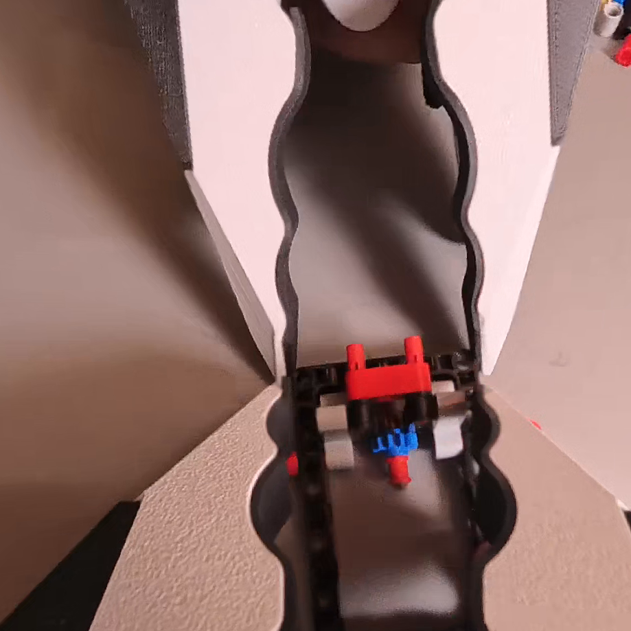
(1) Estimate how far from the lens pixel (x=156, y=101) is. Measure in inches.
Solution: I'd say 9.2 in.
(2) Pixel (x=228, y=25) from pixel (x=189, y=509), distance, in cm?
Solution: About 10.4 cm.
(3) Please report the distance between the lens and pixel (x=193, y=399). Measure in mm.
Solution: Approximately 180 mm.
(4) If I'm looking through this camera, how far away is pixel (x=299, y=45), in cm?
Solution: Approximately 13.9 cm.
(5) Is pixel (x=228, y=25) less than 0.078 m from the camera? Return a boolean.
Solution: False
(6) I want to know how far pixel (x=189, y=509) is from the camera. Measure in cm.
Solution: I'd say 9.0 cm.
